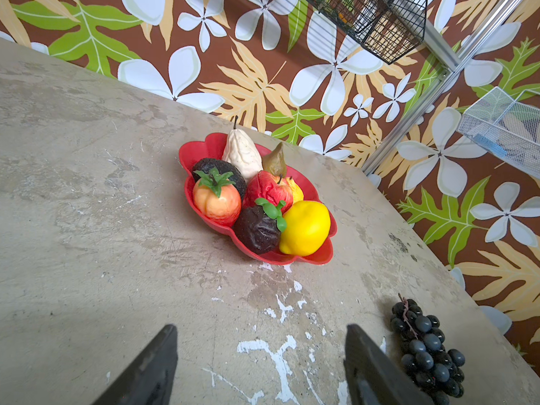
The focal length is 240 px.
Q: The lemon at 307,217 sits on which side of the fingers, left or right? Tell me briefly.
A: Right, that's it.
Q: How far does the hand need to go straight ahead to be even with the lemon at 307,217? Tell me briefly.
A: Around 0.211 m to go.
Q: Which way, and how far, should the hand shift sideways to be centered on the red scalloped fruit bowl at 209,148? Tell me briefly.
A: Around 0.075 m to the left.
Q: If we only count the gripper's forward direction, how far is the red scalloped fruit bowl from the fingertips? Tell me briefly.
A: 0.306 m or so.
